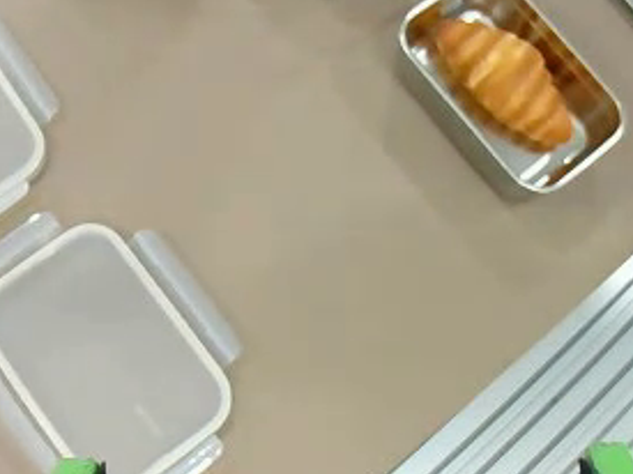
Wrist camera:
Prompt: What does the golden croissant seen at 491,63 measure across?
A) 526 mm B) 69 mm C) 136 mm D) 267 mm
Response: B

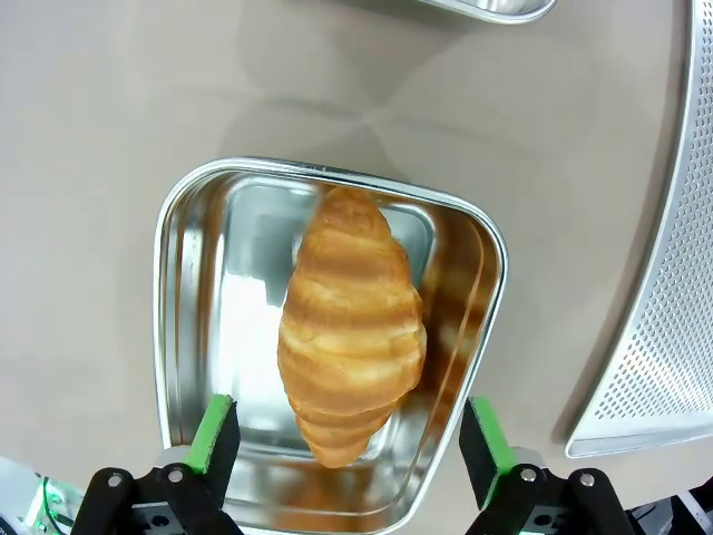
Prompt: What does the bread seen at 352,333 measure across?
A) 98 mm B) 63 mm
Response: B

